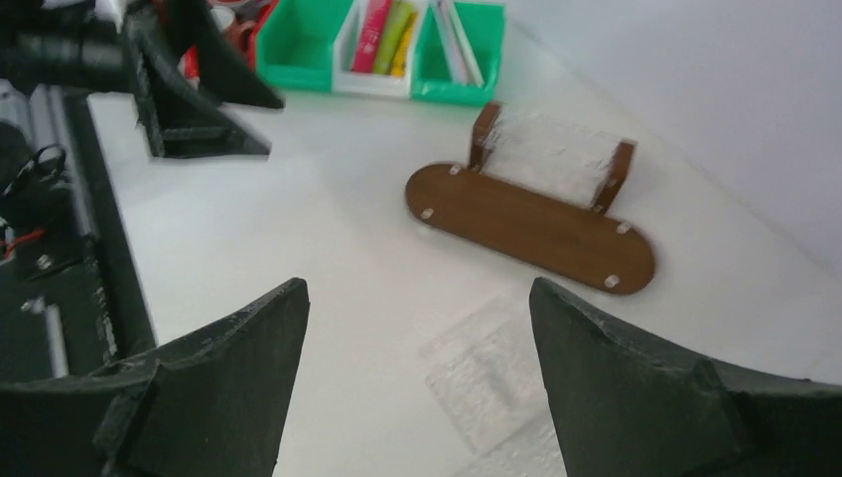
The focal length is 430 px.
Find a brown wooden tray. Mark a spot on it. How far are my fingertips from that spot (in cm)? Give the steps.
Where the fingertips would meet: at (420, 287), depth: about 14.9 cm
Brown wooden tray: at (586, 245), depth: about 48.7 cm
Ahead = object depth - fingertip depth = 48.7 - 14.9 = 33.8 cm
Right of the fingertips: about 18.6 cm
Down from the fingertips: about -0.8 cm
Distance = sqrt(ahead^2 + right^2 + down^2) = sqrt(33.8^2 + 18.6^2 + (-0.8)^2) = 38.6 cm
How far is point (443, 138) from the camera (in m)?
0.62
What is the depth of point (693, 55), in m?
0.52
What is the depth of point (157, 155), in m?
0.33
